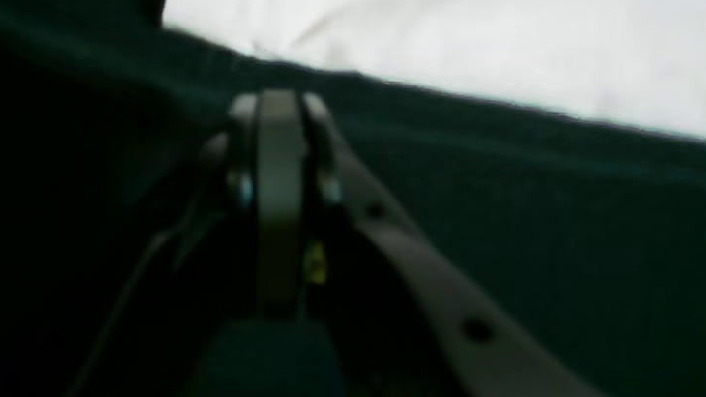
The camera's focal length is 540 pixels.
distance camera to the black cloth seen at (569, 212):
17.9 centimetres
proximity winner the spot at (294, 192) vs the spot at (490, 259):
the spot at (294, 192)
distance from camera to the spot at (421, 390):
7.1 centimetres
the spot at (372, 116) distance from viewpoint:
16.9 centimetres
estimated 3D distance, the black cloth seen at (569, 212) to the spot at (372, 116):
6.9 centimetres
